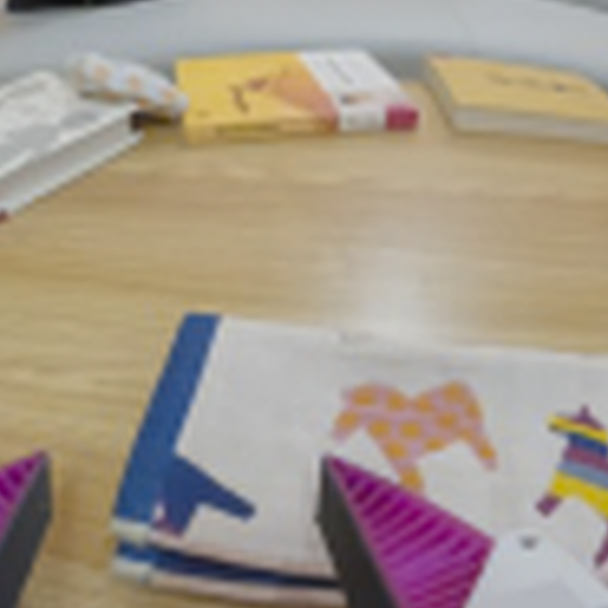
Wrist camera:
<question>how far between point [277, 290] and point [434, 454]
Give it in m. Round it. Reply in plain English.</question>
<answer>Point [277, 290] and point [434, 454] sit about 0.13 m from each other.</answer>
<question>What's the camera's distance to point [375, 49]? Give it in m. Round it. Reply in plain English.</question>
<answer>Point [375, 49] sits 0.84 m from the camera.</answer>
<question>Who's farther from the camera here, point [49, 539] or point [277, 290]? Reply in plain English.</question>
<answer>In this photo, of point [49, 539] and point [277, 290], the more distant one is point [277, 290].</answer>
<question>What's the 3D distance point [375, 49] to point [49, 539]? Give it in m. Round it. Reply in plain English.</question>
<answer>The distance separating point [375, 49] and point [49, 539] is roughly 0.84 m.</answer>
<question>What's the camera depth reading for point [487, 356]? Give it in m. Round it. Reply in plain English.</question>
<answer>The camera sees point [487, 356] at a depth of 0.29 m.</answer>
<question>How far is it from point [487, 356] over to point [356, 205]? Give it in m. Round it. Reply in plain English.</question>
<answer>The actual distance between point [487, 356] and point [356, 205] is close to 0.15 m.</answer>
<question>Is point [356, 205] located more distant from the camera compared to point [434, 454]?</question>
<answer>Yes.</answer>
<question>How far into the scene is point [513, 421], counting from the camera? Give it in m. Round it. Reply in plain English.</question>
<answer>In camera coordinates, point [513, 421] has a depth of 0.26 m.</answer>
